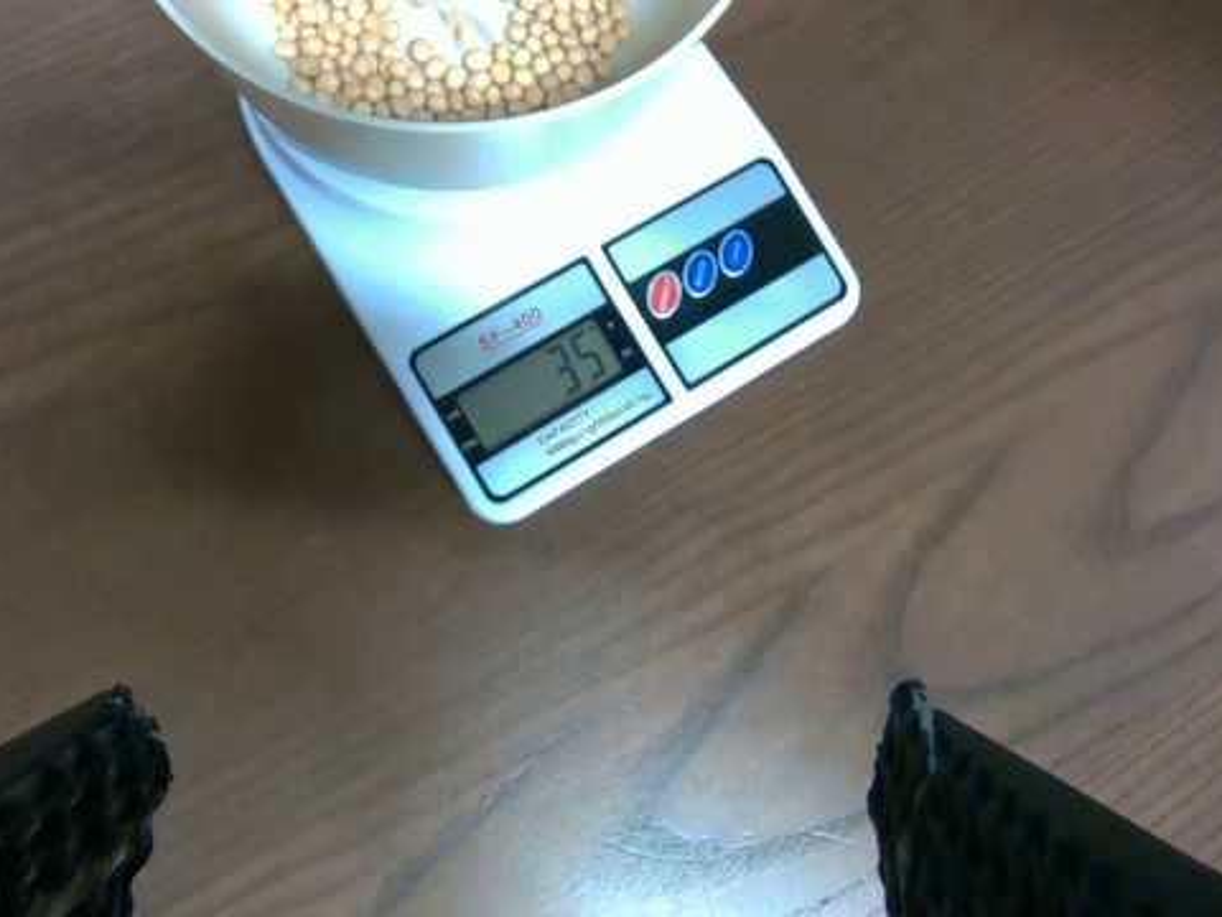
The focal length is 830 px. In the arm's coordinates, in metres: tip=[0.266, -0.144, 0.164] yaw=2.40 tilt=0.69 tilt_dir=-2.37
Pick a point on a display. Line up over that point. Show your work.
Display: pixel (574, 365)
Where the gripper would land: (498, 691)
Gap right in the picture ≈ 0.023 m
Gap up in the picture ≈ 0.102 m
Picture right, in the arm's axes = (cos(yaw), sin(yaw)) = (cos(2.40), sin(2.40)) = (-0.737, 0.675)
Picture up, in the arm's axes = (-sin(yaw), cos(yaw)) = (-0.675, -0.737)
Move = gap right * picture right + gap up * picture up = 0.023 * (-0.737, 0.675) + 0.102 * (-0.675, -0.737) = (-0.086, -0.060) m
Target = tip + move = (0.266, -0.144) + (-0.086, -0.060) = (0.180, -0.204) m
Length of the move = sqrt((-0.086)^2 + (-0.060)^2) = 0.105 m
Lined up already (within 0.02 m)? 0.105 >= 0.02, so no
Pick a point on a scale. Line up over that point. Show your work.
Scale: pixel (579, 296)
Where the gripper would land: (498, 691)
Gap right in the picture ≈ 0.024 m
Gap up in the picture ≈ 0.125 m
Picture right, in the arm's axes = (cos(yaw), sin(yaw)) = (cos(2.40), sin(2.40)) = (-0.737, 0.675)
Picture up, in the arm's axes = (-sin(yaw), cos(yaw)) = (-0.675, -0.737)
Move = gap right * picture right + gap up * picture up = 0.024 * (-0.737, 0.675) + 0.125 * (-0.675, -0.737) = (-0.102, -0.076) m
Target = tip + move = (0.266, -0.144) + (-0.102, -0.076) = (0.164, -0.220) m
Length of the move = sqrt((-0.102)^2 + (-0.076)^2) = 0.127 m
Lined up already (within 0.02 m)? 0.127 >= 0.02, so no
